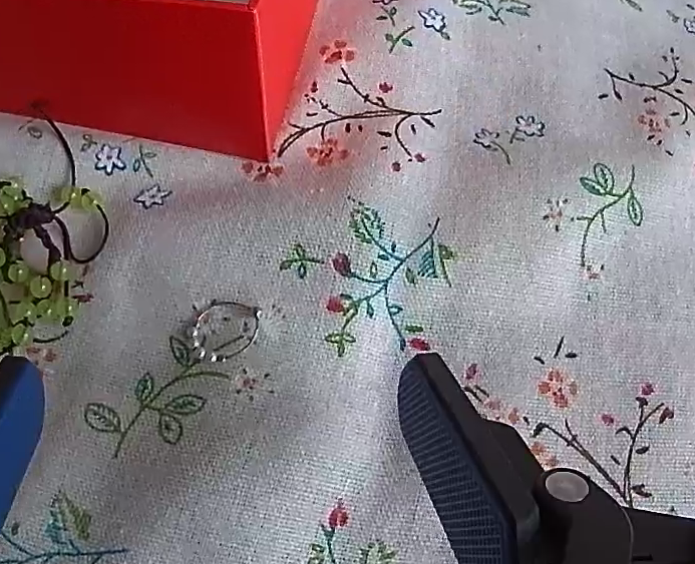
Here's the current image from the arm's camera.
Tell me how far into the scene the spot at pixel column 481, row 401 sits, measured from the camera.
The camera depth at the spot at pixel column 481, row 401 is 5.8 inches.
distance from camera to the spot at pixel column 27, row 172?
The spot at pixel column 27, row 172 appears at a camera distance of 6.3 inches.
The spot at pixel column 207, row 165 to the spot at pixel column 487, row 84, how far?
The 3D distance between the spot at pixel column 207, row 165 and the spot at pixel column 487, row 84 comes to 3.5 inches.
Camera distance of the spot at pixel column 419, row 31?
The spot at pixel column 419, row 31 lies at roughly 7.2 inches from the camera.
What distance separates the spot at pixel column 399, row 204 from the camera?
The depth of the spot at pixel column 399, row 204 is 6.4 inches.
